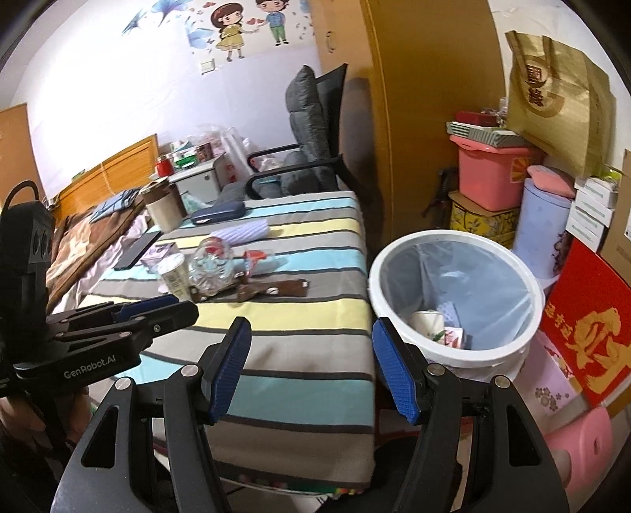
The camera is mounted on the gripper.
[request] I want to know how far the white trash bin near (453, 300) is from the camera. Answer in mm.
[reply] 367 mm.
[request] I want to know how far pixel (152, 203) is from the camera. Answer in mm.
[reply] 504 mm.
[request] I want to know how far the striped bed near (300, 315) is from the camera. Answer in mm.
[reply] 267 mm.
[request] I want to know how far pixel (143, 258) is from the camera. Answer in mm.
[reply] 388 mm.
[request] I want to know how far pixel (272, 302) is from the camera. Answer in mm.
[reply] 292 mm.
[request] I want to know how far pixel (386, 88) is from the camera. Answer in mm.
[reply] 525 mm.
